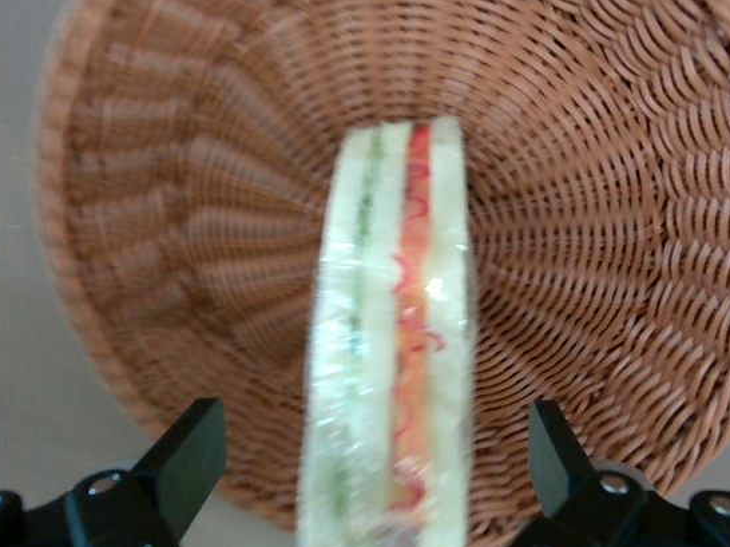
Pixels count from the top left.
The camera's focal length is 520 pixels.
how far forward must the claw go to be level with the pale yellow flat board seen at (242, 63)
I'd need a view that shows the pale yellow flat board, and this one doesn't.
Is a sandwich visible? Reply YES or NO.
YES
